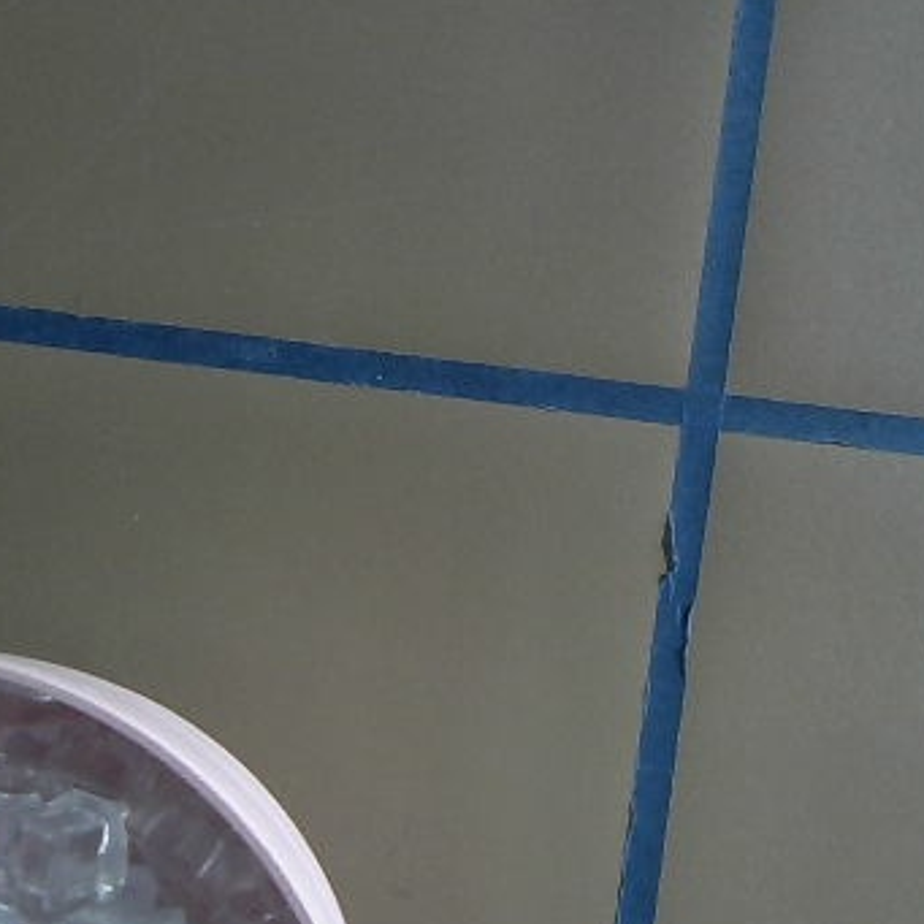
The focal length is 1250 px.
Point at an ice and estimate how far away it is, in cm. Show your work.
Position in the image: (69, 863)
Endpoints: (69, 792), (69, 909)
Span in the image = 909 - 792 = 117 px
Physical span ≈ 2.6 cm
Distance from the camera = focal length × physical span / span in the image = 1250 × 2.6 / 117 = 27.8 cm
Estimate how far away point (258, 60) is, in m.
0.34
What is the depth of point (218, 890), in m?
0.29
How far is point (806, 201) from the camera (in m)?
0.34
